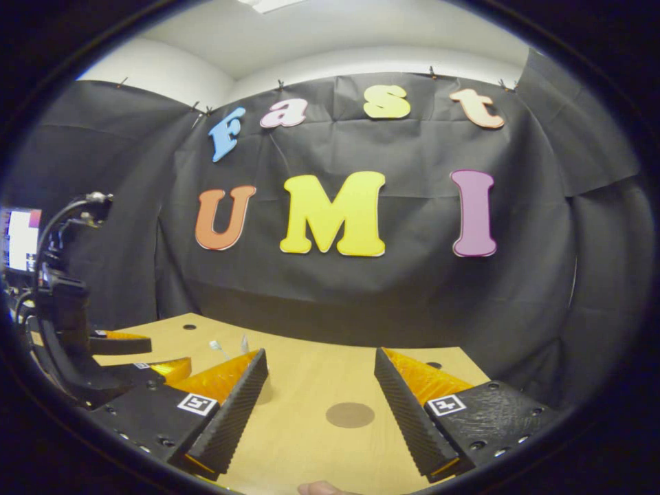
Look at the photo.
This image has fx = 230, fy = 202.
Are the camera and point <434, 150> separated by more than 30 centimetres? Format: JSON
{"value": true}
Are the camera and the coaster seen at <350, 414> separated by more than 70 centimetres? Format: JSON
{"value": false}
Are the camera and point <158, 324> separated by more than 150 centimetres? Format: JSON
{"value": false}
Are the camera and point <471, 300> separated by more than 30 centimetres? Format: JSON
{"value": true}
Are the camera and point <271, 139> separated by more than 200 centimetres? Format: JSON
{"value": false}
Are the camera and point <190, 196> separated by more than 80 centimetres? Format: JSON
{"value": true}
